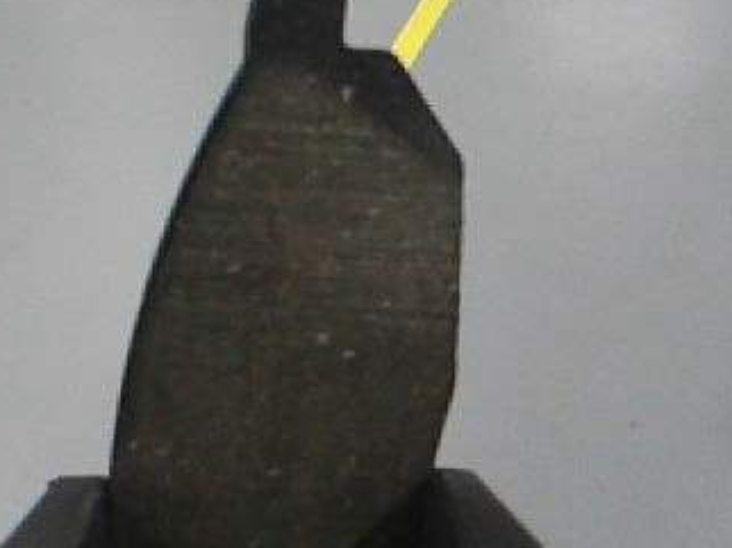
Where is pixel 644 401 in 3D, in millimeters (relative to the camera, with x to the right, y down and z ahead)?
(365, 169, 1529)

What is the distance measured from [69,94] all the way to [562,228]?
0.942 metres

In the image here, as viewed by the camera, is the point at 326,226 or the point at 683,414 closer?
the point at 326,226

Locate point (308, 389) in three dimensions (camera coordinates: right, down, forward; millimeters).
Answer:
(-6, 12, 119)

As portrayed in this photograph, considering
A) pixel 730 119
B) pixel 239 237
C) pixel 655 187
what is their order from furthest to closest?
pixel 730 119, pixel 655 187, pixel 239 237

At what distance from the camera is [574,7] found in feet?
7.801

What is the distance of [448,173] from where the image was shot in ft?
0.401

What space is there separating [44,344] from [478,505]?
150.8 centimetres

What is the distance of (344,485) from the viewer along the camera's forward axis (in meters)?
0.121

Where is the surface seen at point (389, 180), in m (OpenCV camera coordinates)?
(0.002, -0.010, 0.120)

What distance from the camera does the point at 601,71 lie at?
2181 mm

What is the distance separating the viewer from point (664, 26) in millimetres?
2331

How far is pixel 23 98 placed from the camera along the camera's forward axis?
80.83 inches

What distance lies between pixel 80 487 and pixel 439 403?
40mm

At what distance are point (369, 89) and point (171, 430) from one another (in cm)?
4.2

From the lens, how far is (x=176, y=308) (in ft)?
0.383

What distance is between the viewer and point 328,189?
0.118 metres

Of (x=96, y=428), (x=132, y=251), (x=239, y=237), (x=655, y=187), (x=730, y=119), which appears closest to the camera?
(x=239, y=237)

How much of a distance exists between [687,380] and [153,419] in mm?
1520

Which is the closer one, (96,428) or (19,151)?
(96,428)

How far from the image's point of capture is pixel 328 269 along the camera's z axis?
118 millimetres

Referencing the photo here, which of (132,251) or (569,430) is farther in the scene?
(132,251)

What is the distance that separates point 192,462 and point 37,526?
0.058 feet
